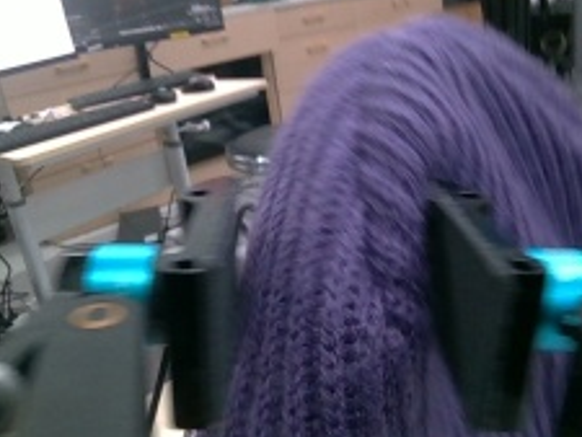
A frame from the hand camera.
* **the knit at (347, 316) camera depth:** 11.1 cm
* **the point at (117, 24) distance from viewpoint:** 171.8 cm
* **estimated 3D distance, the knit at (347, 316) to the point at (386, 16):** 335.3 cm
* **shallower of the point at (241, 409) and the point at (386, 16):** the point at (241, 409)
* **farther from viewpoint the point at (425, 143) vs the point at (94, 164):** the point at (94, 164)
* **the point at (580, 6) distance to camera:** 345.6 cm
